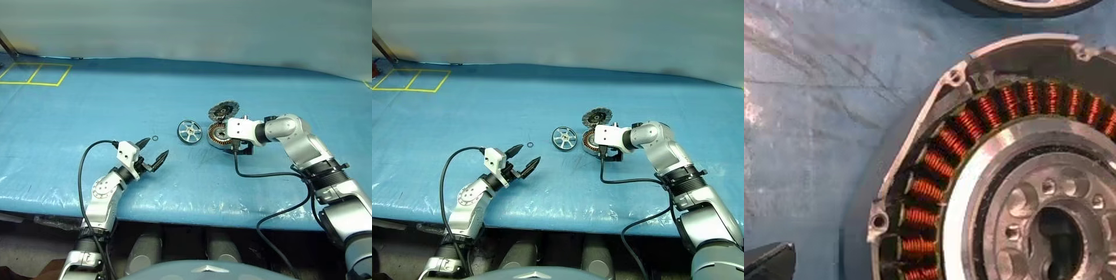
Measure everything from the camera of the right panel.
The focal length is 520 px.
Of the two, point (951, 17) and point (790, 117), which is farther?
point (951, 17)

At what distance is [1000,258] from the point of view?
0.119 meters

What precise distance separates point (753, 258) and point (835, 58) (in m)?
0.064

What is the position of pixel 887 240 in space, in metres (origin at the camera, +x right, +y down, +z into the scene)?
(-0.009, 0.023, 0.114)

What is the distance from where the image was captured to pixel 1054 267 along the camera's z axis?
0.411ft

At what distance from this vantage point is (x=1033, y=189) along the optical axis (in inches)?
4.90

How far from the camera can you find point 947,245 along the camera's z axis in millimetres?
115

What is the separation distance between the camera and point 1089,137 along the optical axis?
0.134 meters

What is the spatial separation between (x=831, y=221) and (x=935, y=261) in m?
0.028

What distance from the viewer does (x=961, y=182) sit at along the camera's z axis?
0.119m

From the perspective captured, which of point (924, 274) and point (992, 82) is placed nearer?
point (924, 274)

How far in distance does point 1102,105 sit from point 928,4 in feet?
0.180

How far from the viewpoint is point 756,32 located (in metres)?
0.127

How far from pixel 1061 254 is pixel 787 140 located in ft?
0.239

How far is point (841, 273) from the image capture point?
122mm

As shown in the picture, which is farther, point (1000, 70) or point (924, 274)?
point (1000, 70)

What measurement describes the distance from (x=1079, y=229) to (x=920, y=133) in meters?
0.047

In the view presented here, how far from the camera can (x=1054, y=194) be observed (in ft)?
0.416

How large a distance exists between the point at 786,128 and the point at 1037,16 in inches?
3.12

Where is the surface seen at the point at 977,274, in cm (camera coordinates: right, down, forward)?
(1.1, 3.1, 11.6)

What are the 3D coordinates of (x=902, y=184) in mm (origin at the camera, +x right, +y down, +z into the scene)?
(-6, 10, 117)
